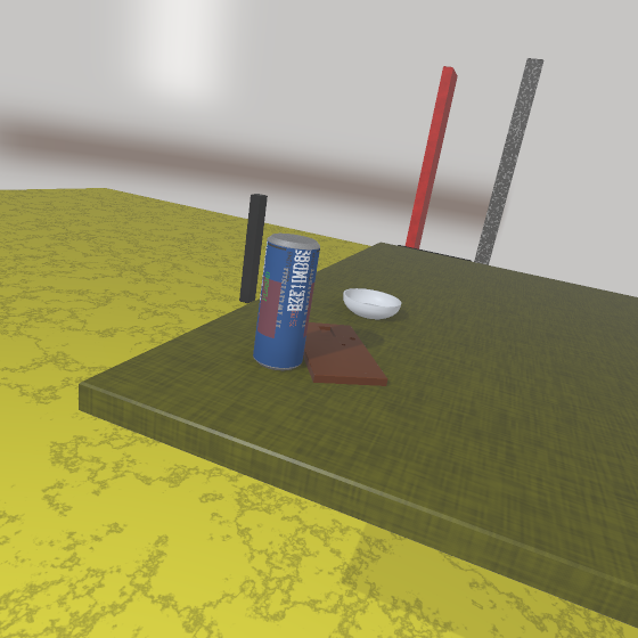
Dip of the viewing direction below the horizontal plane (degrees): 19 deg
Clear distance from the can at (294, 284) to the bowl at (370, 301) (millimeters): 181 mm
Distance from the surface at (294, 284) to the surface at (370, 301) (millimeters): 317 mm
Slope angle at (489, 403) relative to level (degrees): 0 deg
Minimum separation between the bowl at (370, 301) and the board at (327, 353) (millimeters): 57 mm
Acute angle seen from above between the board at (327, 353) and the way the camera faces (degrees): 14 deg
